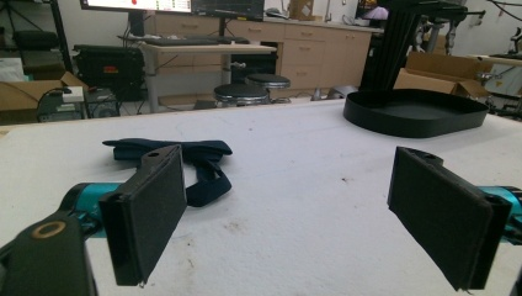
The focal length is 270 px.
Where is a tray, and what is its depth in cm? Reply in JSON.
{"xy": [381, 114], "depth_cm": 38.8}
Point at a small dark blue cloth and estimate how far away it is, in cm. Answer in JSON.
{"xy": [203, 152], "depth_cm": 26.5}
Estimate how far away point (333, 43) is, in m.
3.174
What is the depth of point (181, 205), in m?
0.099
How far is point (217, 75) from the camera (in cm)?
204.0
